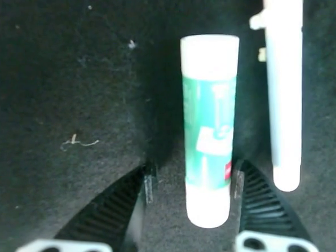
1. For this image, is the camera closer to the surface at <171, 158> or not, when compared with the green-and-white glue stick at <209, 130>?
No
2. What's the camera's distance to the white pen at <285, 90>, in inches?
4.1
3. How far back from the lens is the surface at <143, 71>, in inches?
4.3
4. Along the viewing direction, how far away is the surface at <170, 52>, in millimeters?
107
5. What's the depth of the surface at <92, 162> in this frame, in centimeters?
12.9
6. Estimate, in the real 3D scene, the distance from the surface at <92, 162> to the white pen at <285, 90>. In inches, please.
3.8
